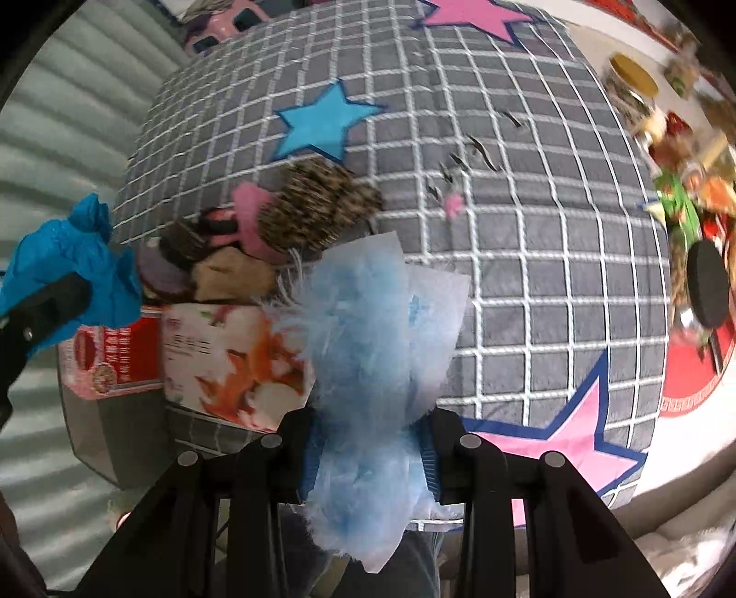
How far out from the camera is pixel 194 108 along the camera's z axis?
0.296 metres

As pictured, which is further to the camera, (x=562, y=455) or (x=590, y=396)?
(x=590, y=396)

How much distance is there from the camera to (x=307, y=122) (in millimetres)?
251

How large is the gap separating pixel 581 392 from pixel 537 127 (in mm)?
254

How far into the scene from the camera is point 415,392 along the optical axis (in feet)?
0.285

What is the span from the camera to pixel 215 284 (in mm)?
196

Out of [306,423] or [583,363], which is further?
[583,363]

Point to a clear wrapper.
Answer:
(368, 349)

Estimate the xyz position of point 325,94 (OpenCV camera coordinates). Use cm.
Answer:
(-5.1, -24.9, 24.8)

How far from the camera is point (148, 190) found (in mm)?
303

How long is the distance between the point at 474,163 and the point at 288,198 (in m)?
0.162

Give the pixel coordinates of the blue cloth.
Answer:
(69, 262)

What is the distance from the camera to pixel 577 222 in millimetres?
192

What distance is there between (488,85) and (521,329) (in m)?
0.257

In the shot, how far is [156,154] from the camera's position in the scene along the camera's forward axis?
306mm

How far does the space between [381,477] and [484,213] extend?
0.678 feet

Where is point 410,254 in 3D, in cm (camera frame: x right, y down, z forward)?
(3.1, -4.8, 22.3)

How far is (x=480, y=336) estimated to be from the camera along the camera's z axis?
0.210m

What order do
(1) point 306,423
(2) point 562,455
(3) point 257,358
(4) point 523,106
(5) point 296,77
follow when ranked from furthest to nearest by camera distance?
(5) point 296,77 > (4) point 523,106 > (3) point 257,358 > (1) point 306,423 > (2) point 562,455
